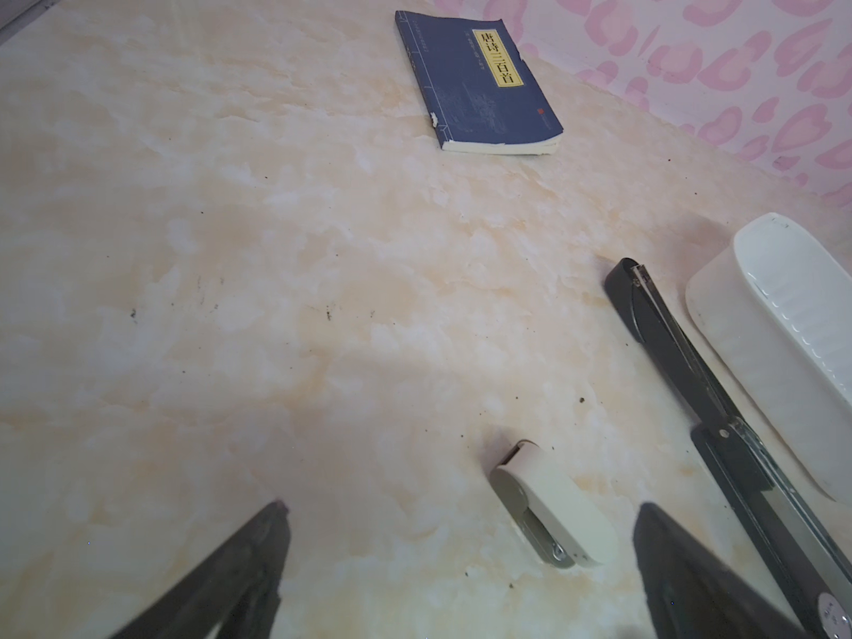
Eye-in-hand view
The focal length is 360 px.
Hey, are your fingertips off to the right of the blue book at (x=490, y=112)? True or false?
=> false
Against the small white stapler at (x=565, y=526), is the blue book at (x=490, y=112) farther from or nearer to the camera? Reply farther or closer.
=> farther
If the robot's other arm moved the small white stapler at (x=565, y=526) into line with this gripper, toward which side of the image would it move it?
=> left
Direction in the image for moving the blue book at (x=490, y=112) to the small white stapler at (x=565, y=526)? Answer up or down.
=> down
